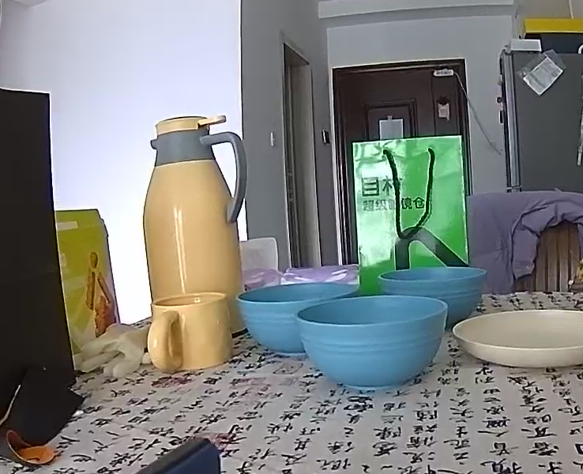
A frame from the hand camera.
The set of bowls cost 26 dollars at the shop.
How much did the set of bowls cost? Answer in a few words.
26 dollars

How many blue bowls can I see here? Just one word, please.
Three

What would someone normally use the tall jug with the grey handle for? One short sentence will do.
It is normally used to keep drinks or water hot and to pour them.

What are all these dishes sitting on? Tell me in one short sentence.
They are on a table covered with a white cloth printed with dark Chinese-style characters.

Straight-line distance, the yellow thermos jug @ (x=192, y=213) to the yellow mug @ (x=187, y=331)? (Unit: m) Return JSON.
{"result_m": 0.20}

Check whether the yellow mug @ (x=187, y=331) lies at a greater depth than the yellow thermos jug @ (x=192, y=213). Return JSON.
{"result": false}

